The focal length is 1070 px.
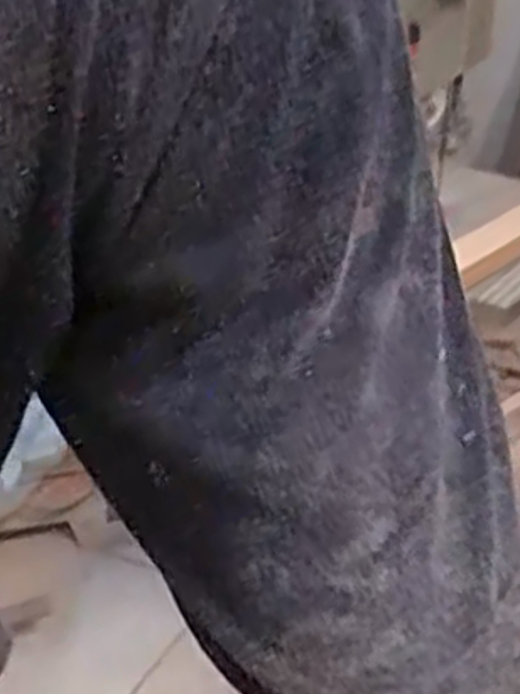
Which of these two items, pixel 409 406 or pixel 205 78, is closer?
pixel 205 78

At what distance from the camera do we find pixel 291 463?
0.226 meters

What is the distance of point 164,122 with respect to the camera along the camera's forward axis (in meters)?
0.200

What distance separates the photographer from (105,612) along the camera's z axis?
5.117 ft

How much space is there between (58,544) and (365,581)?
4.882 feet

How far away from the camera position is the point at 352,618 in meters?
0.229

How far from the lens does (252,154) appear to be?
20.5cm

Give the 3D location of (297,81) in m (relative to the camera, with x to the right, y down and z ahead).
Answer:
(0.007, -0.050, 0.203)

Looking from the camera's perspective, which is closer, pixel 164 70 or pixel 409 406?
pixel 164 70

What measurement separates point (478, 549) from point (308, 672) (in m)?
0.047

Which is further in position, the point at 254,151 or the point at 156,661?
the point at 156,661

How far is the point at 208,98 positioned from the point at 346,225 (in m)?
0.038

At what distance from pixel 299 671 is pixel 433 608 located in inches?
1.27

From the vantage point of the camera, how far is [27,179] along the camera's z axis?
202mm

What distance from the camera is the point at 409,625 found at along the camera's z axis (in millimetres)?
231

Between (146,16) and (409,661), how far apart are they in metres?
0.143

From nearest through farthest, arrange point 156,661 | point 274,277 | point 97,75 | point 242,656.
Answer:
point 97,75
point 274,277
point 242,656
point 156,661

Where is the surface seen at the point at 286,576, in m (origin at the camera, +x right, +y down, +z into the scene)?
(0.006, 0.049, 0.230)

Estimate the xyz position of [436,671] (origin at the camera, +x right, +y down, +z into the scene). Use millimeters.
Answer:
(39, 71, 232)

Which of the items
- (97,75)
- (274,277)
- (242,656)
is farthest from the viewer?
(242,656)

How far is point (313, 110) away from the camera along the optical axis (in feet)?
0.675

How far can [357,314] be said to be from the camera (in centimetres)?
22.3
